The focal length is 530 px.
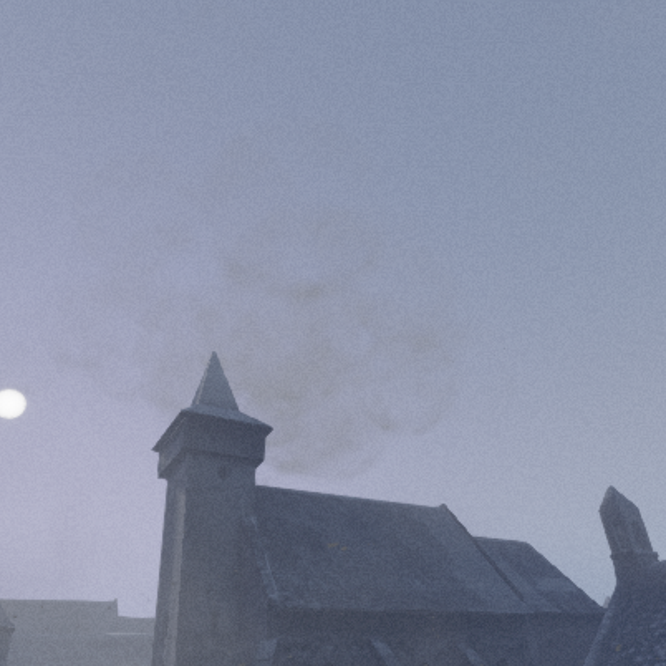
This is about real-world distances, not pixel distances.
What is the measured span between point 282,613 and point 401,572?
6.78m

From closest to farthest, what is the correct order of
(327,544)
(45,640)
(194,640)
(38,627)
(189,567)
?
(194,640), (189,567), (327,544), (45,640), (38,627)

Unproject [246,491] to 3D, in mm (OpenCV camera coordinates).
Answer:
(-3801, 7162, 22201)

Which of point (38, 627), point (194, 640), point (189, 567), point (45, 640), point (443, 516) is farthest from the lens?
point (38, 627)

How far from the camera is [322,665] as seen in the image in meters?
17.2

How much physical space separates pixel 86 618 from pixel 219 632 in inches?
1512

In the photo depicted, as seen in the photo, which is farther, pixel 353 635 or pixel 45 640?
pixel 45 640

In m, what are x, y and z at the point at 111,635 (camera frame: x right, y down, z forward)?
(-17.27, 23.96, 37.91)

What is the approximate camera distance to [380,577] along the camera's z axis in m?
21.3

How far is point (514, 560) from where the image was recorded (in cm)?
2826

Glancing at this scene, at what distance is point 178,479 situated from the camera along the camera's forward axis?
73.2 feet

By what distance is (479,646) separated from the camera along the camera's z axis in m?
20.9

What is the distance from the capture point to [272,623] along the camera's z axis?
675 inches

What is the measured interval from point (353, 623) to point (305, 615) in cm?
207

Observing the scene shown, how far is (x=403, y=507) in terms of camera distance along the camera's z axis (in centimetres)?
2799

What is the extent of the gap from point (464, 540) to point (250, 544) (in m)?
12.8

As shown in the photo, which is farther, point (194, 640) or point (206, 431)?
point (206, 431)

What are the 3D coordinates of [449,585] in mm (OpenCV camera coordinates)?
(5270, 11671, 22690)

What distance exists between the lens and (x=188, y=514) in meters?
20.3

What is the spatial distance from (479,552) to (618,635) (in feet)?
22.7

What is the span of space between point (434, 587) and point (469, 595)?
180cm

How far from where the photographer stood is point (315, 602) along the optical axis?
710 inches

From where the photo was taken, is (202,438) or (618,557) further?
(618,557)
